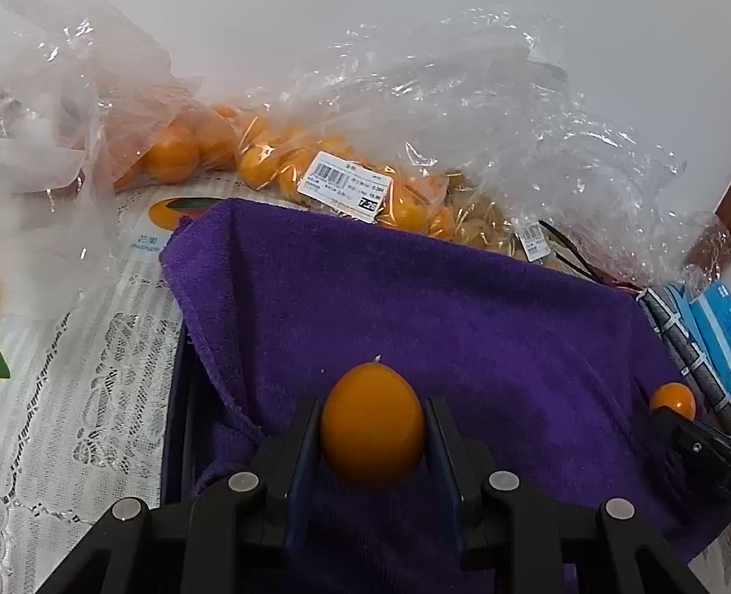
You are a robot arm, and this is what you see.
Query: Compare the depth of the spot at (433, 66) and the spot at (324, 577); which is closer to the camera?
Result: the spot at (324, 577)
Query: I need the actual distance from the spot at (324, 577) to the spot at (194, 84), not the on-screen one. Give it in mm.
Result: 357 millimeters
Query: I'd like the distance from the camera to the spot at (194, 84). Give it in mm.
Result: 283 millimeters
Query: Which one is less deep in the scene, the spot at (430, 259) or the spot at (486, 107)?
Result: the spot at (430, 259)
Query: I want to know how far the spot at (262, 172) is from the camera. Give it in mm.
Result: 263 millimeters
